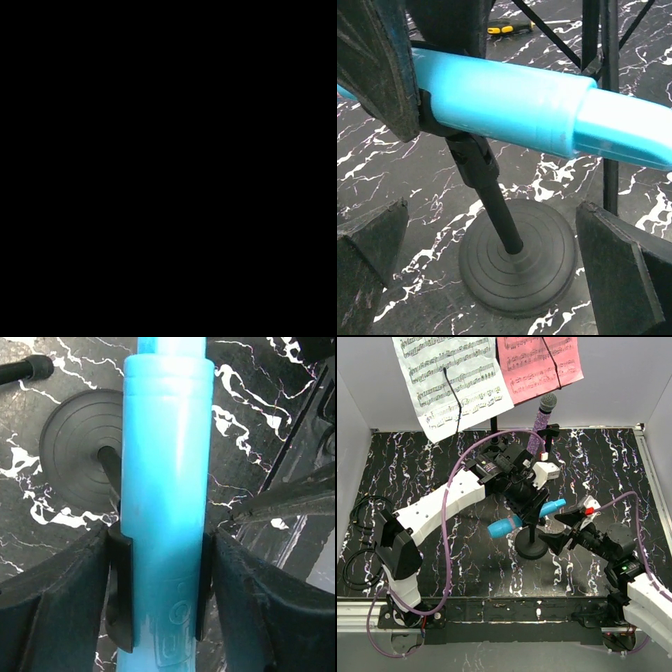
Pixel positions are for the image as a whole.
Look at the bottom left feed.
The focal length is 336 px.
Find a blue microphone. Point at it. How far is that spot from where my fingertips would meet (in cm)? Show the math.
Where the fingertips would meet: at (158, 529), depth ≈ 14.9 cm
Blue microphone: at (163, 455), depth ≈ 11.0 cm
Ahead = object depth - fingertip depth = 11.0 - 14.9 = -3.9 cm
Right of the fingertips ≈ 0.2 cm
Down from the fingertips ≈ -2.9 cm
Straight-line distance = √(ahead² + right² + down²) = √((-3.9)² + 0.2² + (-2.9)²) = 4.9 cm
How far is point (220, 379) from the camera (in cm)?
33.2
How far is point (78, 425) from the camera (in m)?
0.301
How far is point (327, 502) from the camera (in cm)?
15.0
